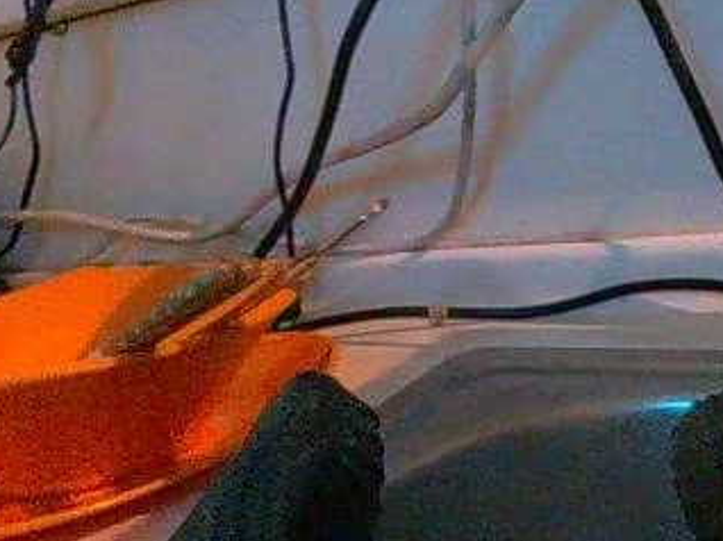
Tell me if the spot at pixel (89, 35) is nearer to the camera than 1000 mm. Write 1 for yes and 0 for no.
1
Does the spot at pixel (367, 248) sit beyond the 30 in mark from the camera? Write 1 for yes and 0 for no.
0
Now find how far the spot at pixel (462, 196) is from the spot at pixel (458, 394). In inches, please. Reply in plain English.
Taking depth into account, the spot at pixel (458, 394) and the spot at pixel (462, 196) are 5.0 in apart.
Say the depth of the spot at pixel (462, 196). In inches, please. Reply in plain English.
In this image, the depth of the spot at pixel (462, 196) is roughly 18.2 in.
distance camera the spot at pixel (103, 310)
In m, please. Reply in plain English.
From where the picture was taken, the spot at pixel (103, 310) is about 0.435 m away.
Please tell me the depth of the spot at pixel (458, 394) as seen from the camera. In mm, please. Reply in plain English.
The camera is separated from the spot at pixel (458, 394) by 371 mm.
